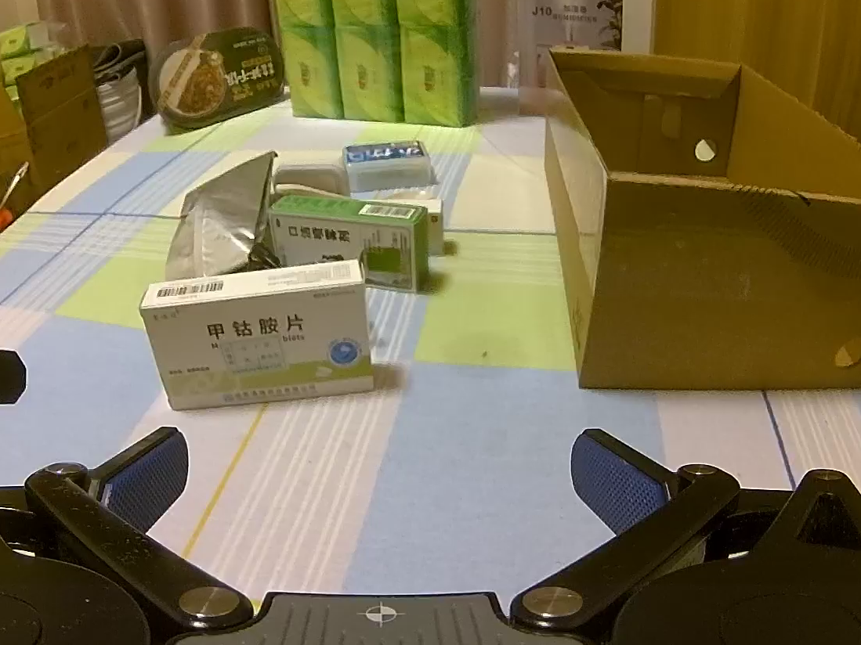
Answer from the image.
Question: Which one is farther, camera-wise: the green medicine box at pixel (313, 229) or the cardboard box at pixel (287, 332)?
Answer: The green medicine box

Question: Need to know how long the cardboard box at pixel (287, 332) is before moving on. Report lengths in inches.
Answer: About 5 in

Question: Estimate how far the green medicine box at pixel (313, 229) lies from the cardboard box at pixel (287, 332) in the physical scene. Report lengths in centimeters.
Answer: About 13 cm

